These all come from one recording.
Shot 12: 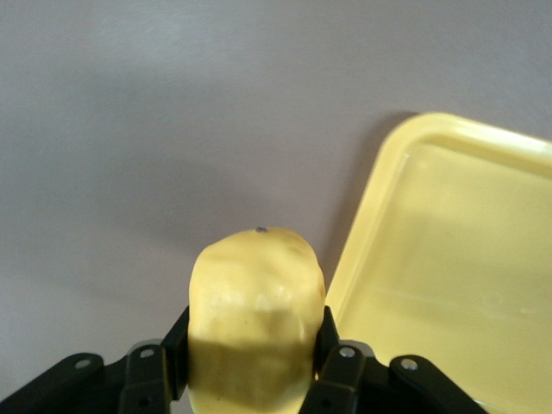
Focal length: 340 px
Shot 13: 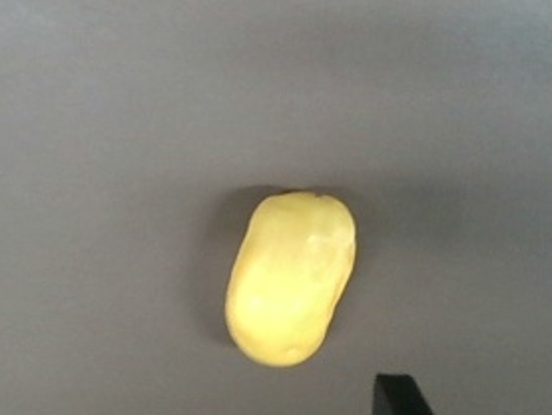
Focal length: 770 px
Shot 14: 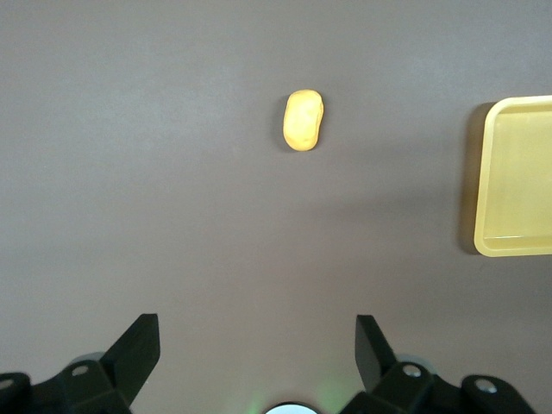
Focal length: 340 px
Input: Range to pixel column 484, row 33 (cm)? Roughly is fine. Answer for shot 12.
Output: It's about 22 cm away.
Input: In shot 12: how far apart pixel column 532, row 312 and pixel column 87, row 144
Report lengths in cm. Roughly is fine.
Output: I'd say 43 cm.
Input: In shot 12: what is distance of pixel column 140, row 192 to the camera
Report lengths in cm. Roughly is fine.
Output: Roughly 32 cm from the viewpoint.
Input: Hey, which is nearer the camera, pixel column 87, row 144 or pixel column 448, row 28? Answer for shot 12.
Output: I'd say pixel column 448, row 28.
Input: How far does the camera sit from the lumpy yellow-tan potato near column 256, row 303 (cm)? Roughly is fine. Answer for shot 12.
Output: 13 cm, roughly.
